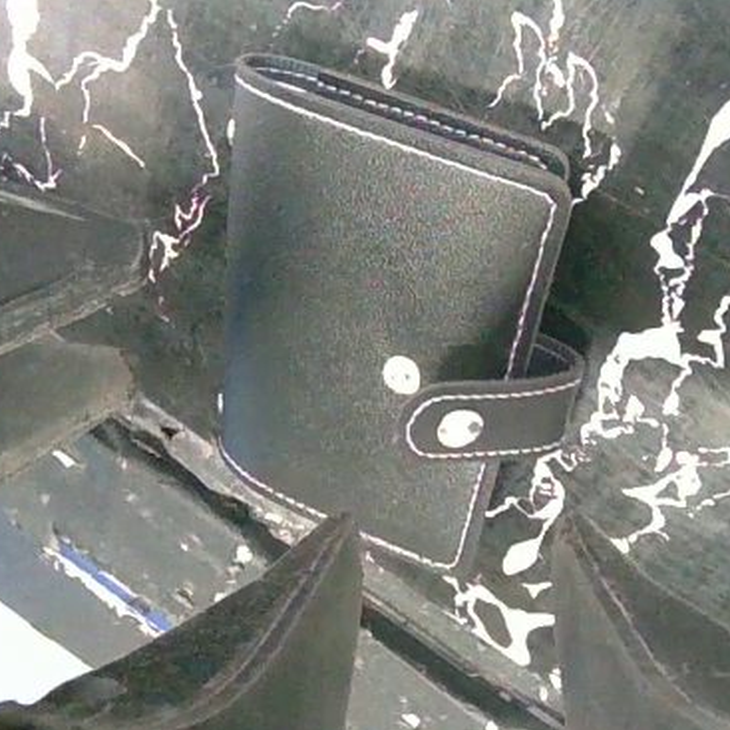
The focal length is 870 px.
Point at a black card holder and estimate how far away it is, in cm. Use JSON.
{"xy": [402, 382], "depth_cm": 19.0}
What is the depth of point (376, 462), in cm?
20.3
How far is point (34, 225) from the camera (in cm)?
15.6
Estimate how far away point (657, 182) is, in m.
0.167
